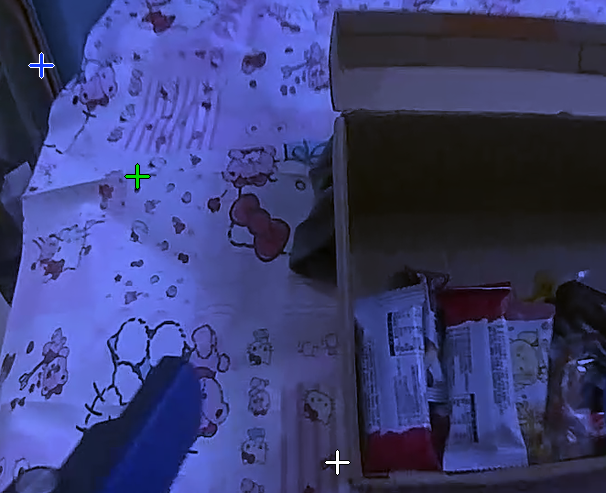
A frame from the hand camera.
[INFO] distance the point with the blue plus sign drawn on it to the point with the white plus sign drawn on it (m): 0.438
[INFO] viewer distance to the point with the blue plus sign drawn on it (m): 0.485
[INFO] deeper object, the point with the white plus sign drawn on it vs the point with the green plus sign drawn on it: point with the green plus sign drawn on it
